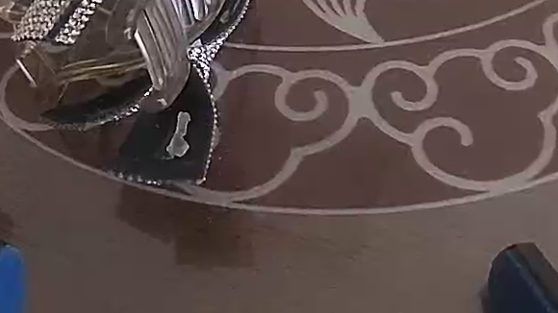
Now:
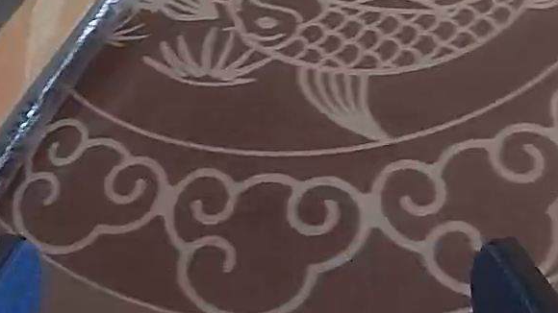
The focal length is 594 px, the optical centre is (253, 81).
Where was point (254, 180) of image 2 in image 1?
[245, 69]
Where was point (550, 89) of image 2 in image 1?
[543, 15]
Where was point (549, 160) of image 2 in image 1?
[541, 73]
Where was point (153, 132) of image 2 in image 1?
hidden
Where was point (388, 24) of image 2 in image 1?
out of view
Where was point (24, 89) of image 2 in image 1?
moved
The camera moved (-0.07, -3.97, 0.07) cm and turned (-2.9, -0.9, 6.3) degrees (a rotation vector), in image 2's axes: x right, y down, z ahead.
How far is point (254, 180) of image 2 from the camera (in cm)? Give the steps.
Same point in image 1: (245, 69)
Lens distortion: small
Corrected for the turn = (245, 69) rotated by (2.9, 0.9, -6.3) degrees = (251, 39)
Shift in y = 39 - 180 = -141 px
Pixels from centre = 39 - 81 = -42 px
Depth = (focal length * move down - pixels from centre * move ahead) / shift = (594 * (-3.97) - (-42) * 0.07) / (-141) = (-2358.18 - (-2.94)) / (-141) = -2355.24 / (-141) = 16.7 cm
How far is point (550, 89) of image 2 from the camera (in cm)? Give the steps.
Same point in image 1: (543, 15)
Lens distortion: too large to triangulate
Estimated depth ~ 15.6 cm
